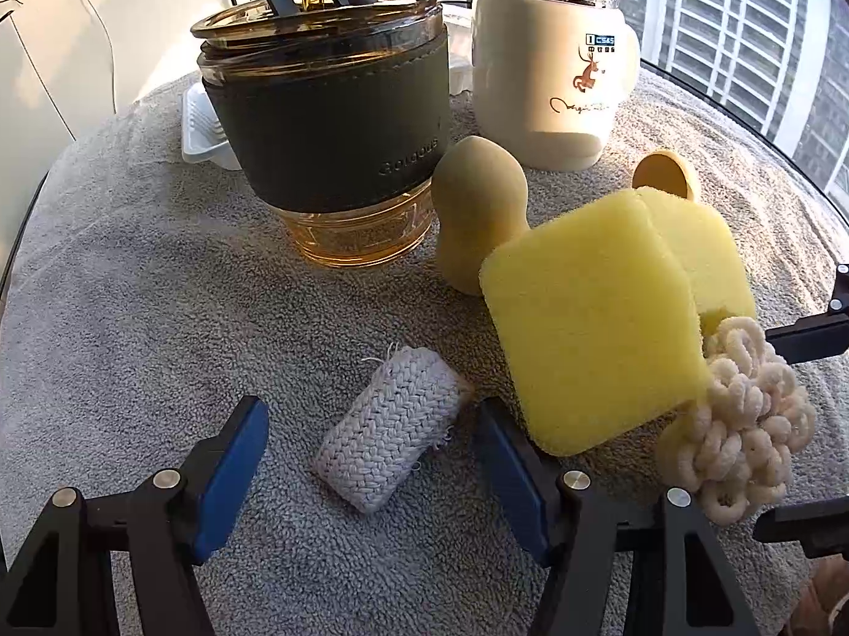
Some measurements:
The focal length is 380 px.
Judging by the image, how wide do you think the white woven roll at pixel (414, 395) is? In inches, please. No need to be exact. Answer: About 1 inch.
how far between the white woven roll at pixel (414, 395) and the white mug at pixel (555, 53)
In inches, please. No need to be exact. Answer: About 6 inches.
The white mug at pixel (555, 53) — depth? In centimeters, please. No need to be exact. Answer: About 13 centimeters.
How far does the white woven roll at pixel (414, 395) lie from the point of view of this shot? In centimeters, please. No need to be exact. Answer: About 11 centimeters.
